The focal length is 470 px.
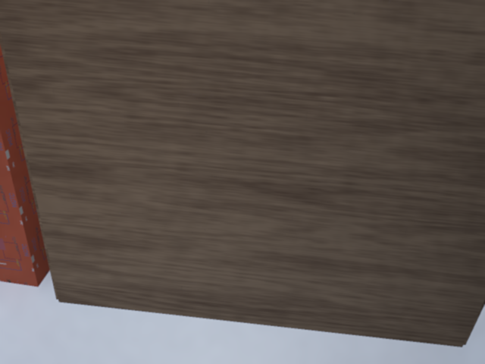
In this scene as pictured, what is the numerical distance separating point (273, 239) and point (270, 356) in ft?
0.416

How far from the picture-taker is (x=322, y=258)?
45.7 cm

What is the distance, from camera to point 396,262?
0.451 metres

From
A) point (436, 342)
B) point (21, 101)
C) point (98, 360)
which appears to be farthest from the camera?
point (436, 342)

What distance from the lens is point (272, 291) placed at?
19.15 inches

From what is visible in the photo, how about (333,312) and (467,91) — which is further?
(333,312)

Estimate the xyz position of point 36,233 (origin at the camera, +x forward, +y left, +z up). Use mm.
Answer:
(523, 227, -56)

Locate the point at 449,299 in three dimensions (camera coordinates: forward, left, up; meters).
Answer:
(0.470, -0.205, -0.117)

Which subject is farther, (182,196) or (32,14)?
(182,196)

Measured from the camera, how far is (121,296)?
0.511 meters

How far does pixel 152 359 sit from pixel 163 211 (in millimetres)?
152

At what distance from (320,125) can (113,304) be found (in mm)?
304

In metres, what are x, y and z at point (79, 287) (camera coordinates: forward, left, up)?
(0.509, 0.175, -0.113)

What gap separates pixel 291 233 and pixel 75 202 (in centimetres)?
20.6

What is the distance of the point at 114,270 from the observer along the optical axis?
0.491 meters

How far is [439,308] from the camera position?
18.79 inches

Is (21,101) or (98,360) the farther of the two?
(98,360)

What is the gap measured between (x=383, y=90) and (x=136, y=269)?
29.7 cm

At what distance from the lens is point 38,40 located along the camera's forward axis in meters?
0.366

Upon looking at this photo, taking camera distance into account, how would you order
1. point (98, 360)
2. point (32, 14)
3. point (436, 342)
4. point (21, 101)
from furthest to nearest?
point (436, 342) → point (98, 360) → point (21, 101) → point (32, 14)

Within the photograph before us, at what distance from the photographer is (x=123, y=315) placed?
0.515 m

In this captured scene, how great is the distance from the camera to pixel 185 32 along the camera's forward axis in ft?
1.157

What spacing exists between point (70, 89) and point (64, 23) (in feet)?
0.173
